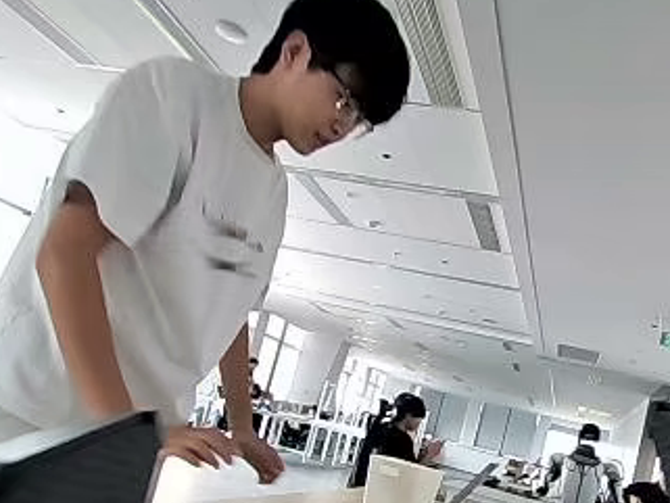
Which is the more faraway one, pixel 153,443 or pixel 151,276?
Pixel 151,276
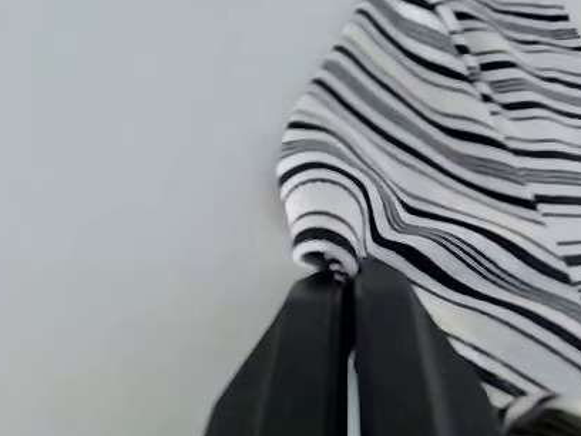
Which is the more faraway one, pixel 396,247 or pixel 405,20?
Pixel 405,20
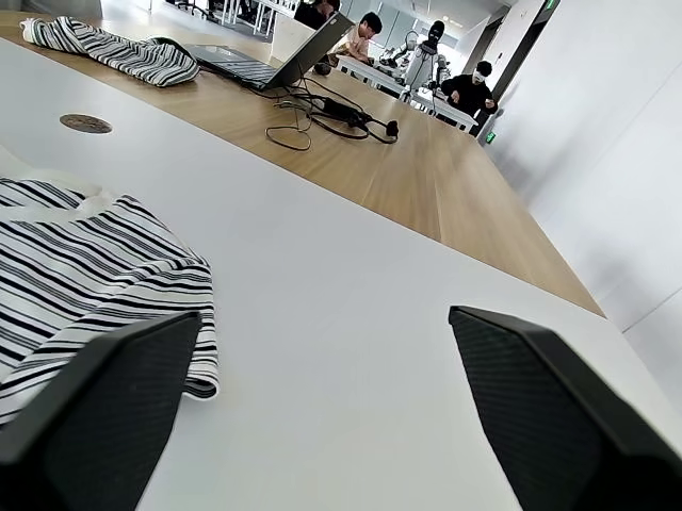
Which is the more faraway one, pixel 212,345 or pixel 180,52?
Pixel 180,52
